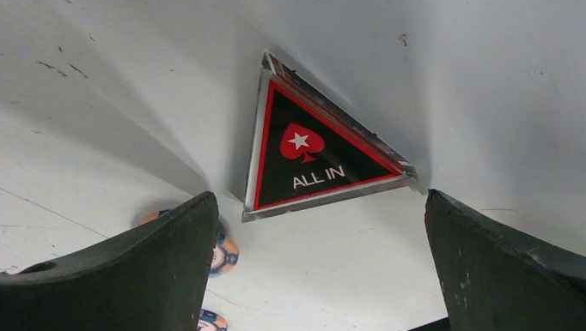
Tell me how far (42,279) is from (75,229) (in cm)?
11.7

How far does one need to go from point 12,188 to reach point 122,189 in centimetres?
4.2

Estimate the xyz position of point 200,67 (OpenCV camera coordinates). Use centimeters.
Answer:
(-2.8, -3.0, 11.4)

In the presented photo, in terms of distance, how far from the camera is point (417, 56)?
0.108 metres

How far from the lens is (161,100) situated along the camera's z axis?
0.402ft

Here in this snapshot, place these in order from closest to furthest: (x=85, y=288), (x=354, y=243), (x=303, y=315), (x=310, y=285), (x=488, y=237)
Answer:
(x=85, y=288) < (x=488, y=237) < (x=354, y=243) < (x=310, y=285) < (x=303, y=315)

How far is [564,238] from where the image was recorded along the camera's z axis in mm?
168

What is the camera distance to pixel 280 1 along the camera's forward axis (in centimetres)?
9.9

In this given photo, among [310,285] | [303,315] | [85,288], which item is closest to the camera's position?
[85,288]

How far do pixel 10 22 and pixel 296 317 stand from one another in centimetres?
19.3

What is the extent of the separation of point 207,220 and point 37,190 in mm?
73

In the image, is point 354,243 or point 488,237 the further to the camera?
point 354,243

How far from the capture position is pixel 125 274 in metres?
0.082

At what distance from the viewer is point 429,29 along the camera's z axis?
0.103 m

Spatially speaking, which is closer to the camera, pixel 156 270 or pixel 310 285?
pixel 156 270

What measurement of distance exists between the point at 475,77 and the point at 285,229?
0.099m

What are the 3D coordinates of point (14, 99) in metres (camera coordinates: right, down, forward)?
(-0.089, -0.021, 0.124)

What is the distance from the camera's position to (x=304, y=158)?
128 mm

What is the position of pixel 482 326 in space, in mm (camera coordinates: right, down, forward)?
(50, 43, 94)

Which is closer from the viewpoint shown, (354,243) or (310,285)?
(354,243)

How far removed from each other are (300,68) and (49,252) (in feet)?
0.499

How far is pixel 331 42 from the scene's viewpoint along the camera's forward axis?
0.107 m

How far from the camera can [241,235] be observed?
0.556ft
